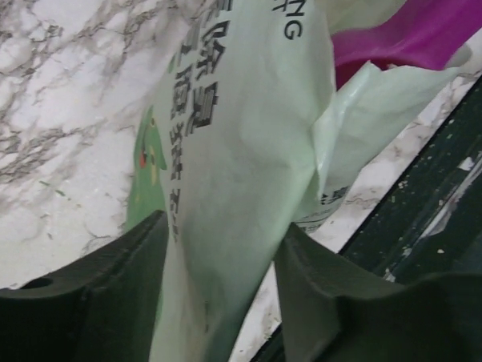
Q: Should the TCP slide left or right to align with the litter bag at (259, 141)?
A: right
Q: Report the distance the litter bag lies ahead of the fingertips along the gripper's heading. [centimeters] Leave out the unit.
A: 0.6
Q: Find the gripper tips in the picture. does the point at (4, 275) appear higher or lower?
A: lower
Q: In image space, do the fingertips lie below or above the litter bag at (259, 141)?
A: below
